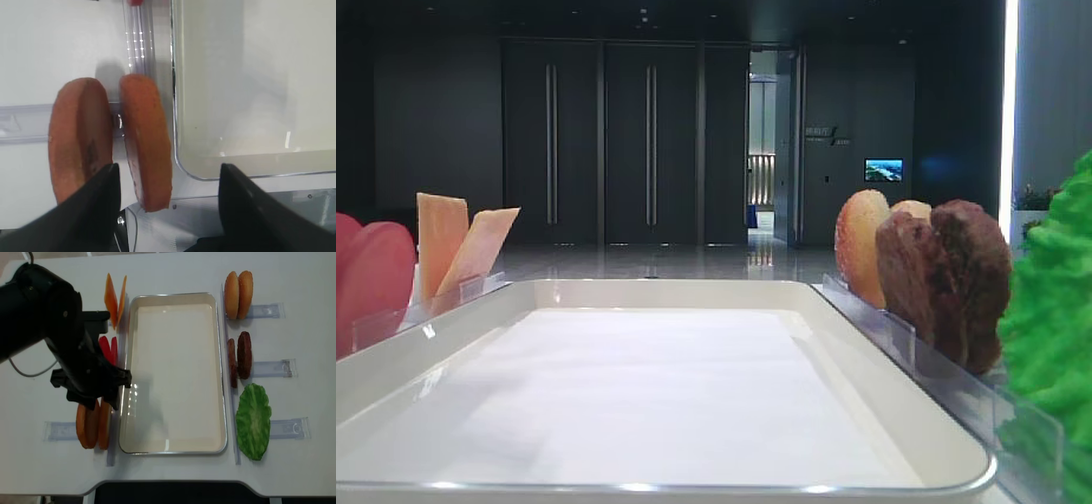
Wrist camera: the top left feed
**Question:** Tell me how to nudge the arm so it's aiming right at the inner bun at x=146, y=140. I need it in meters. Tell me briefly.
**Answer:** Translate 0.013m to the left and 0.008m up.

**Question:** Along the tool's pointing axis, how far past the tip is the inner bun at x=146, y=140 in meters? Tell me briefly.
**Answer:** Approximately 0.018m.

